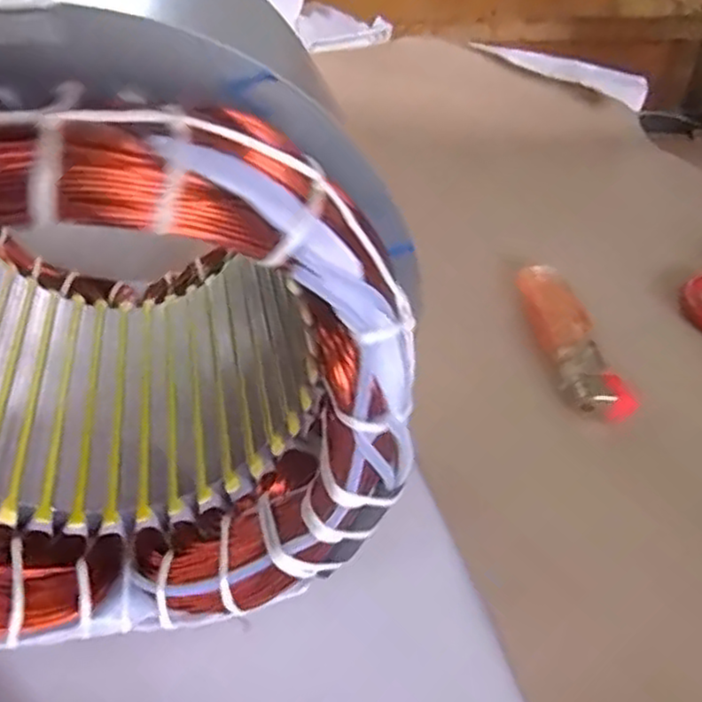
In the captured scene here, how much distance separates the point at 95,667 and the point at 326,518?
7.9 centimetres

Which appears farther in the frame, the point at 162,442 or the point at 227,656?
the point at 162,442

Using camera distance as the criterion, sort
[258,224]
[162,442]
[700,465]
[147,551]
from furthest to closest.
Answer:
[700,465] > [162,442] > [147,551] > [258,224]

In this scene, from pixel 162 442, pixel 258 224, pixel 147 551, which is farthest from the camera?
pixel 162 442

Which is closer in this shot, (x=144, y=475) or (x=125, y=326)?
(x=144, y=475)

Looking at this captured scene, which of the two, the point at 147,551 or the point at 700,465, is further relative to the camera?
the point at 700,465

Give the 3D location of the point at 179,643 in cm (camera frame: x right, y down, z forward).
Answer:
(-4.8, 8.2, 19.3)

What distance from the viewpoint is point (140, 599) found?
7.28 inches

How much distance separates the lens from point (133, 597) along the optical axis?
18.5cm

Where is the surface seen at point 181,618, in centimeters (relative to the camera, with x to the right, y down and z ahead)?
(-4.5, 7.1, 18.3)

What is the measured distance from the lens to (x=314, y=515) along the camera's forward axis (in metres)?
0.167

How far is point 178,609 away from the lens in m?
0.181

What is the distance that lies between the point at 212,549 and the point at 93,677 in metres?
0.045

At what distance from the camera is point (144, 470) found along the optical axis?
20.7 cm

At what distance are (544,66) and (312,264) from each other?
36.1cm

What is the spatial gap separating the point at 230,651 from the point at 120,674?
0.098ft

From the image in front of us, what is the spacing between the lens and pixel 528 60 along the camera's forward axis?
0.428 metres

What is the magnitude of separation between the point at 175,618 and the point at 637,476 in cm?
16.1

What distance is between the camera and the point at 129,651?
18.8 centimetres

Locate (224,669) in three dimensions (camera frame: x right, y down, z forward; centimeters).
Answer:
(-3.5, 8.7, 19.0)

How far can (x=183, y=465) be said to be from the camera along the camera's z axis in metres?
0.206

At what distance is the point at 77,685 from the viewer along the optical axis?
17.8cm

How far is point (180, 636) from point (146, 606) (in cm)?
1.7
